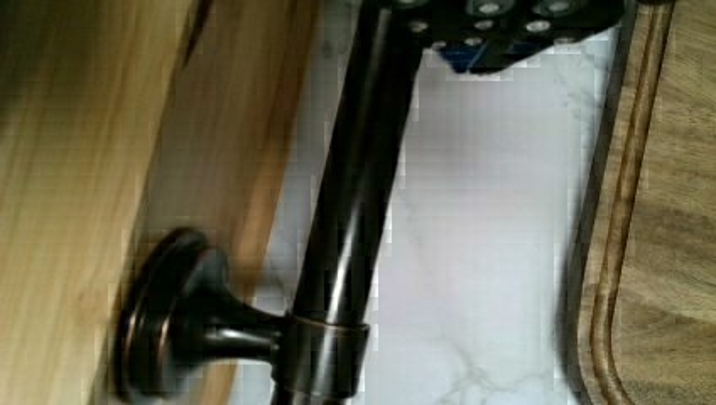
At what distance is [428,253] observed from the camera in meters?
0.231

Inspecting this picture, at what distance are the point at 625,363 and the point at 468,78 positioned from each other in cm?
13.8

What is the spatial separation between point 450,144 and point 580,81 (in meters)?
0.065

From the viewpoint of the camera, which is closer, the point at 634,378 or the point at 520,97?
the point at 634,378

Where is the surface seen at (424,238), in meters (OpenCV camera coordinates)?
(0.026, 0.019, 0.231)

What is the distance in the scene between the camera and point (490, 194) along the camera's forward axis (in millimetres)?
231

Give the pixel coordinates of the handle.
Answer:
(355, 203)

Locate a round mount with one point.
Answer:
[169, 321]

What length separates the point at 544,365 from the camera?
22.2 centimetres

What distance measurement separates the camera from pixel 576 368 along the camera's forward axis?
217 millimetres

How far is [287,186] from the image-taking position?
234 mm

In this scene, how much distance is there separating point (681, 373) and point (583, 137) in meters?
0.105

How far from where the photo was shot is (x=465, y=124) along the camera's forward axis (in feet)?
0.773

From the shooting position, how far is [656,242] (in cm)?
21.6

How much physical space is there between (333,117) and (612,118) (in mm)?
120

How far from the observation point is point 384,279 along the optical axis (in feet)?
0.755

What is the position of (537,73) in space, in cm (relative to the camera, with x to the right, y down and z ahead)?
(7.8, -5.6, 23.7)

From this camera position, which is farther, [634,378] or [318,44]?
[318,44]
